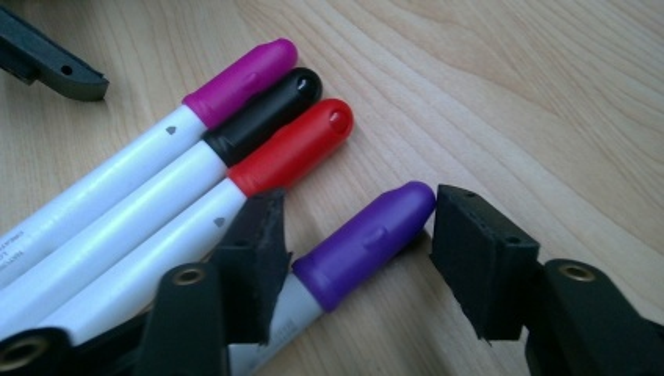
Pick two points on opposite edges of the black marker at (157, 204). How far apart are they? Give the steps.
Real size ≈ 1.4 cm
Endpoints: (143, 186), (169, 220)
Apparent size = √((169 - 143)² + (220 - 186)²) = 43 px
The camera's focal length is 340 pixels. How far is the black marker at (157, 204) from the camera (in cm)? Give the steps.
Depth = focal length · real size / apparent size = 340 · 1.4 / 43 = 11.1 cm
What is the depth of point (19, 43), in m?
0.110
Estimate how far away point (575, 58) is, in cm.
14.0
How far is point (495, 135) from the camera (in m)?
0.126
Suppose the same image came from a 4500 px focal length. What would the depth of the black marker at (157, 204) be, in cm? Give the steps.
Depth = focal length · real size / apparent size = 4500 · 1.4 / 43 = 146.5 cm
